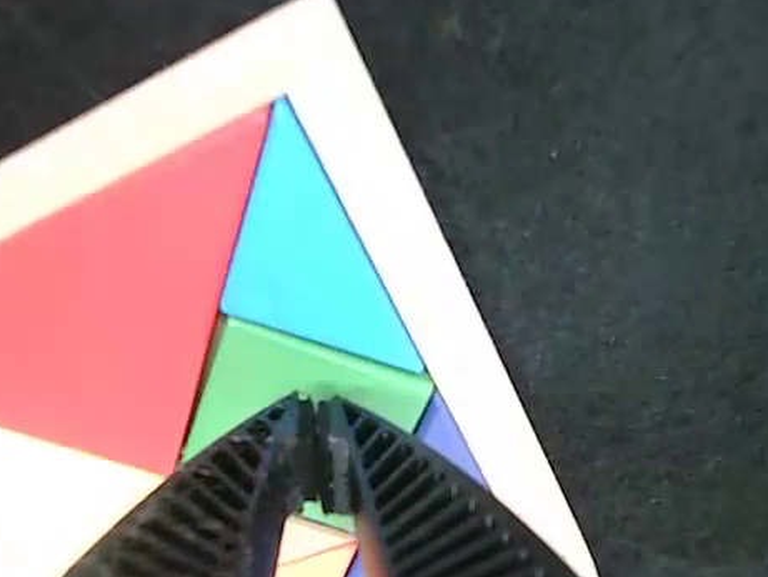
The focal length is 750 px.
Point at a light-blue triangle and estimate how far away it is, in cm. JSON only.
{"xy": [302, 277], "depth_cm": 12.7}
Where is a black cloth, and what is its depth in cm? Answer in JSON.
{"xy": [650, 119], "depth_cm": 11.7}
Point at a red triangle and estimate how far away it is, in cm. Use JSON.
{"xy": [65, 336], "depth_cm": 13.2}
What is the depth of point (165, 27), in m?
0.110
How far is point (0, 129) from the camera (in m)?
0.117
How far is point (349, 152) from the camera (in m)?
0.117
